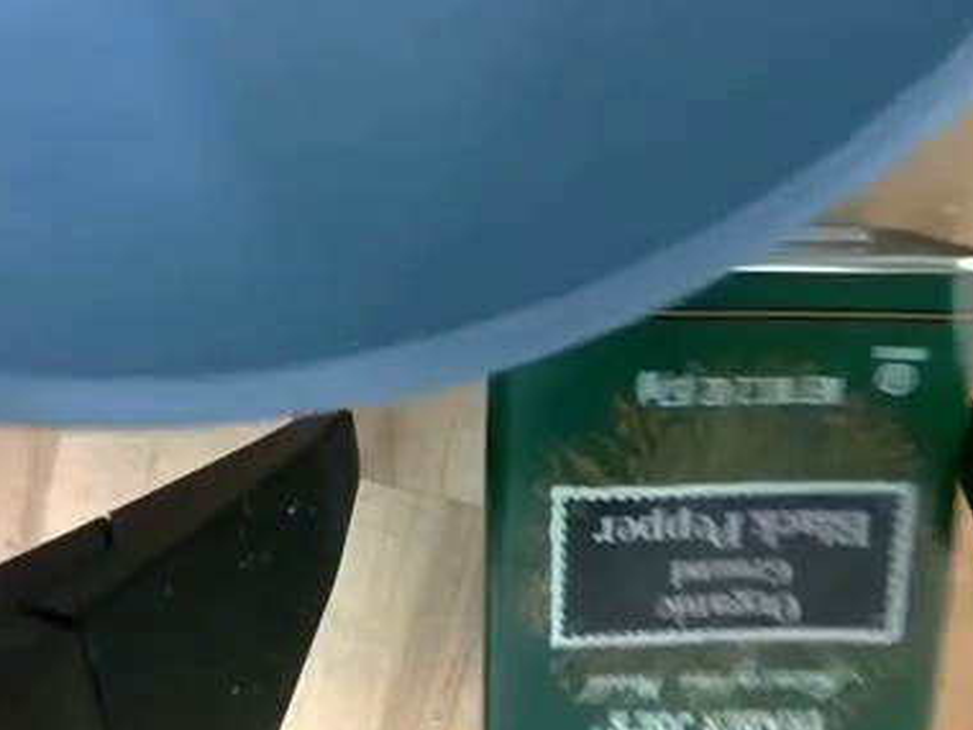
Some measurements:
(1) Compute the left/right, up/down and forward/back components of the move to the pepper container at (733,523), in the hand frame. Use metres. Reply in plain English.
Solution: 0.006 m to the right, 0.004 m down and 0.010 m back to reach the pepper container at (733,523).
